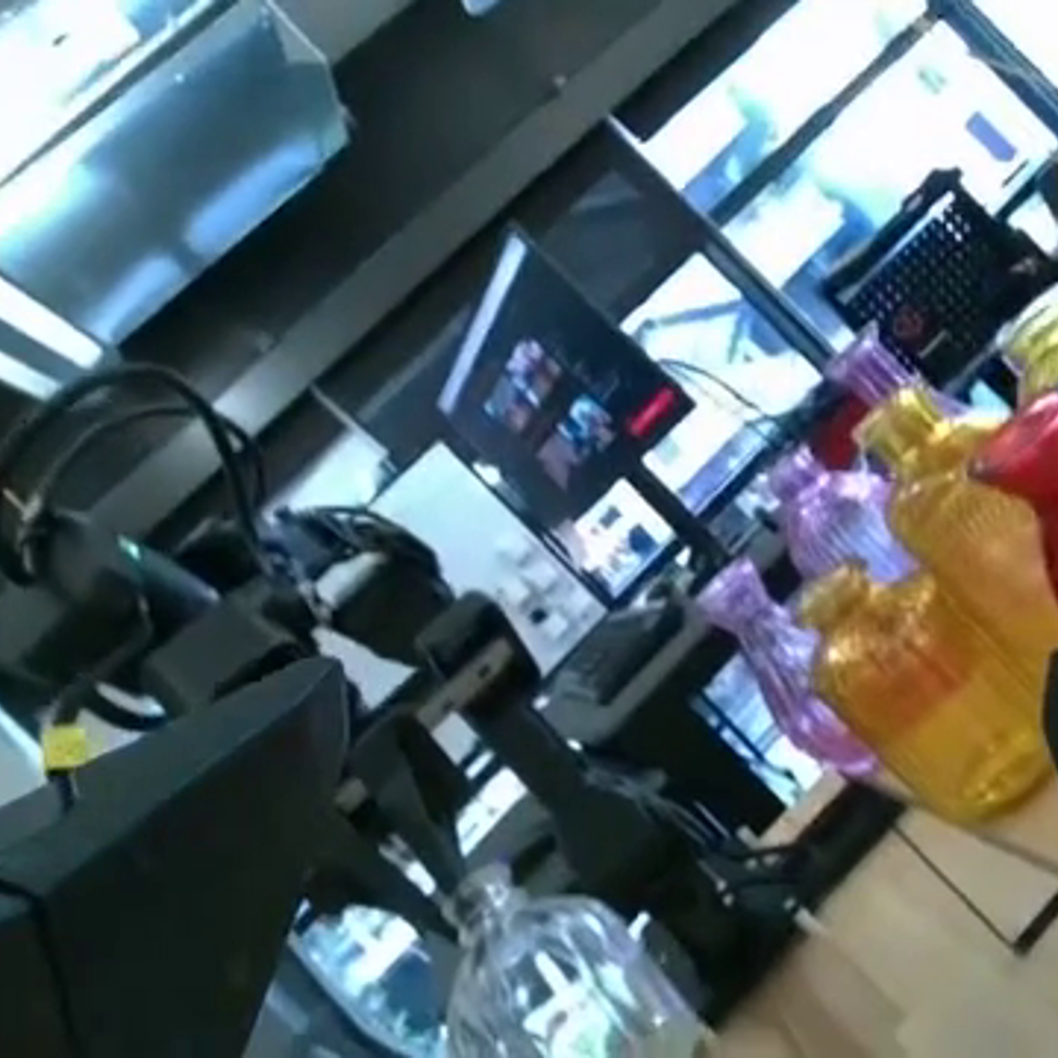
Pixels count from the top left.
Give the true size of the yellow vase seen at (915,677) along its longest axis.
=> Best guess, 10 centimetres.
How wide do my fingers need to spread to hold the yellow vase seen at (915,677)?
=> Just about 6 centimetres.
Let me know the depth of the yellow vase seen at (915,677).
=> Depth: 32 centimetres.
